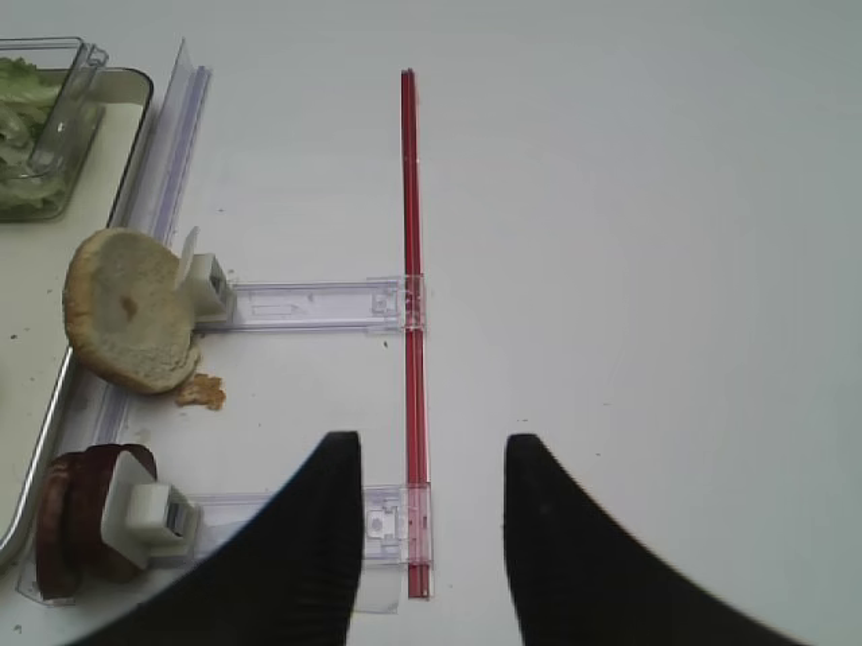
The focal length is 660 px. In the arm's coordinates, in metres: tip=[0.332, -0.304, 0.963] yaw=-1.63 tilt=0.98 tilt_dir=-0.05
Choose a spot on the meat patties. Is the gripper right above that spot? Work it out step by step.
Meat patties: at (82, 518)
Going straight down, the gripper lands: below the picture
Gap right in the picture ≈ -0.148 m
Gap up in the picture ≈ 0.041 m
Picture right, in the arm's axes = (cos(yaw), sin(yaw)) = (cos(-1.63), sin(-1.63)) = (-0.059, -0.998)
Picture up, in the arm's axes = (-sin(yaw), cos(yaw)) = (0.998, -0.059)
Move = gap right × picture right + gap up × picture up = -0.148 × (-0.059, -0.998) + 0.041 × (0.998, -0.059) = (0.050, 0.145) m
New position = tip + move = (0.332, -0.304) + (0.050, 0.145) = (0.382, -0.159) m
Distance to move = √(0.050² + 0.145²) = 0.153 m
Lined up (within 0.02 m)? 0.153 ≥ 0.02, so no
